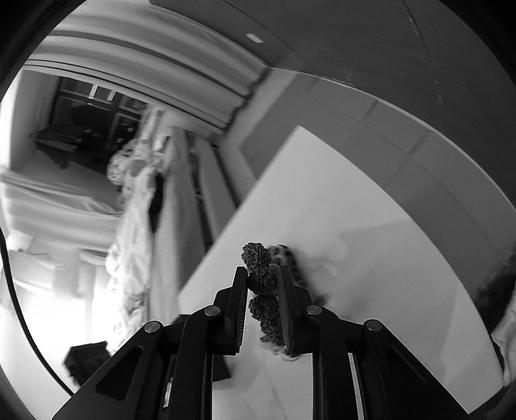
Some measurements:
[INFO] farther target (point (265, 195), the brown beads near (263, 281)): Point (265, 195)
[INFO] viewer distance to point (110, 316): 42 in
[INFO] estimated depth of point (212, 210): 32 in
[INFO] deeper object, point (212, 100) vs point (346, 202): Point (212, 100)
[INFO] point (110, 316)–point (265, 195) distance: 63 in
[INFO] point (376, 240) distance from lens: 5 in
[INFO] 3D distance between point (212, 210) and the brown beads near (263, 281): 29 in
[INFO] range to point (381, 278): 5 in
